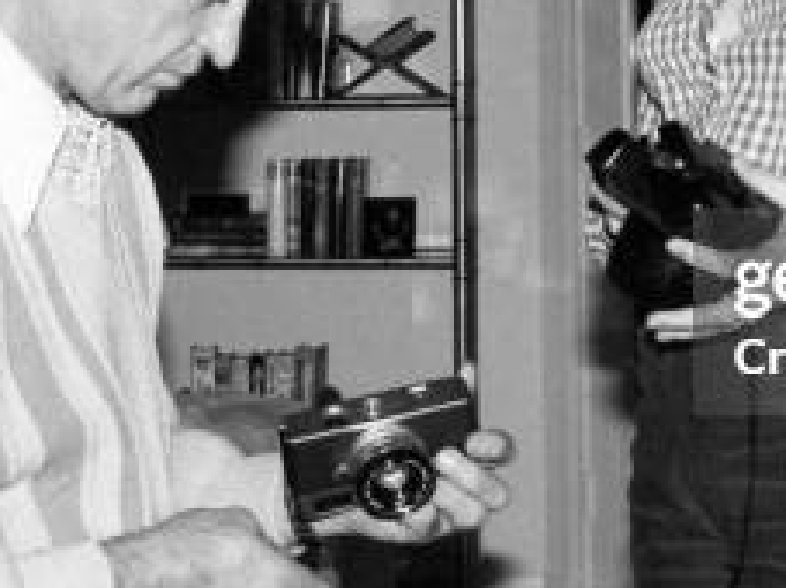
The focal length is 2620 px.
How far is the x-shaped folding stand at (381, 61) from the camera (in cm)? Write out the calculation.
Opposite edges: (335, 92), (448, 93)
Physical size ~ 23.6 cm
Size in pixels = sqrt((448 - 335)**2 + (93 - 92)**2) = 113 px
Depth = focal length * physical size / size in pixels = 2620 * 23.6 / 113 = 547.2 cm
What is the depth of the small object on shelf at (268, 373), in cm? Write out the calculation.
Opposite edges: (186, 373), (329, 374)
Physical size ~ 29.3 cm
Size in pixels = sqrt((329 - 186)**2 + (374 - 373)**2) = 143 px
Depth = focal length * physical size / size in pixels = 2620 * 29.3 / 143 = 536.8 cm
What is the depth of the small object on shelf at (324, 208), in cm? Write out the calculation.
Opposite edges: (264, 196), (369, 196)
Physical size ~ 21.4 cm
Size in pixels = 369 - 264 = 105 px
Depth = focal length * physical size / size in pixels = 2620 * 21.4 / 105 = 534.0 cm
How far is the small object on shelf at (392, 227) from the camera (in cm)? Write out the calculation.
Opposite edges: (389, 196), (389, 260)
Physical size ~ 13.3 cm
Size in pixels = 260 - 196 = 64 px
Depth = focal length * physical size / size in pixels = 2620 * 13.3 / 64 = 544.5 cm
